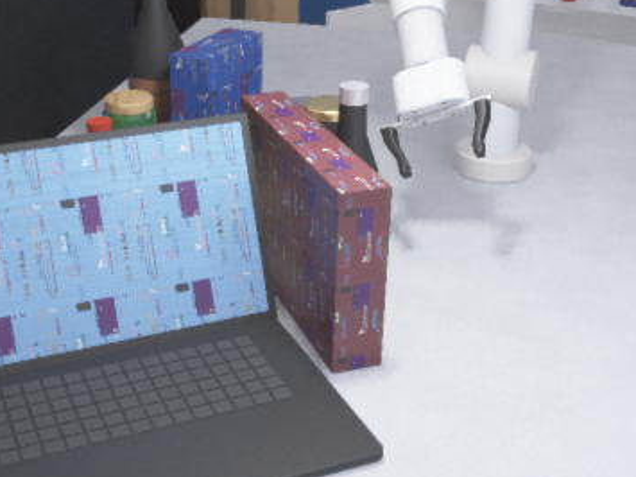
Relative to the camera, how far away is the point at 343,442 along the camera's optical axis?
0.889 m

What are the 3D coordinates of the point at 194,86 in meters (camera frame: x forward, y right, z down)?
(1.266, -0.153, -0.188)

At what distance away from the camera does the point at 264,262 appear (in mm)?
1061

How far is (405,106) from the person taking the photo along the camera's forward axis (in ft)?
3.769

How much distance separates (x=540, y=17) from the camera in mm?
2856

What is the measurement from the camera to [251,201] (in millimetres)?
1054

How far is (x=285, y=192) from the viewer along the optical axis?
1053 mm

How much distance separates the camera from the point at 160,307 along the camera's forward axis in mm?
1016

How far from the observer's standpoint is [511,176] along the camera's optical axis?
1.425m

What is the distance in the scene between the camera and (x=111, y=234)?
99.5 centimetres

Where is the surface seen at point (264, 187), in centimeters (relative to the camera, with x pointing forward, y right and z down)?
(111.8, -5.9, -5.5)
